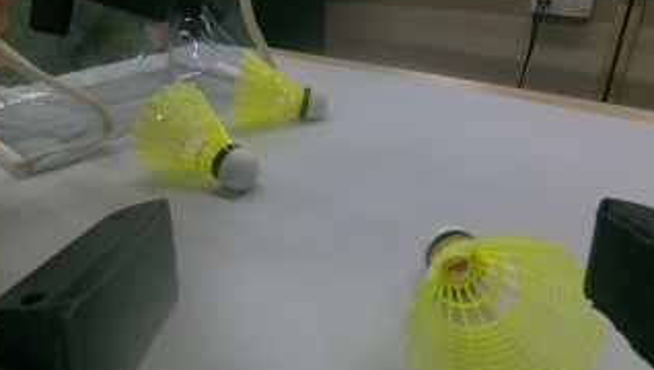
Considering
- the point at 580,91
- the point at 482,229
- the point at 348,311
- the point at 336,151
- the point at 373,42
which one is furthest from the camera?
the point at 373,42

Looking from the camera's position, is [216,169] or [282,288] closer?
[282,288]

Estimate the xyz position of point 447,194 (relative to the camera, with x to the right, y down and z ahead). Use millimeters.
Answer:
(75, 6, 275)

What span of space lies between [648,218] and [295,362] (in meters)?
0.13

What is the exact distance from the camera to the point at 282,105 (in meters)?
0.38

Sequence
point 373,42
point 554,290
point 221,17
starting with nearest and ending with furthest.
1. point 554,290
2. point 221,17
3. point 373,42

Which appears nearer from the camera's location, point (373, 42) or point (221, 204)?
point (221, 204)

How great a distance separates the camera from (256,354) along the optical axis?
6.90 inches

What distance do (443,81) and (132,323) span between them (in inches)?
20.83

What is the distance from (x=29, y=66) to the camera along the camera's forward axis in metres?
0.28

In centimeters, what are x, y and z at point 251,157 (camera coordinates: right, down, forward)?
(-4.7, -1.8, 28.5)

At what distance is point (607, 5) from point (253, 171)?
4.413ft

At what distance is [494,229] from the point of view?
24.2 centimetres

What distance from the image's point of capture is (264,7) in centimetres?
111.6

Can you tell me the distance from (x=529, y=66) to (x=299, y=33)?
762 mm

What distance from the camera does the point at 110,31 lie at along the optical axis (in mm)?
357

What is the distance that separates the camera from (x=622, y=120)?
1.217ft

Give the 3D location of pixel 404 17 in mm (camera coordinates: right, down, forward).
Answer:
(279, -605, 1603)

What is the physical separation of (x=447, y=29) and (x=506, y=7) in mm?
211

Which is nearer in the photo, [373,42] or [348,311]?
[348,311]

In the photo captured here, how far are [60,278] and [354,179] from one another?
245 mm

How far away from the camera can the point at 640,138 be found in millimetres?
337

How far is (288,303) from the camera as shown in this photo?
0.654 ft
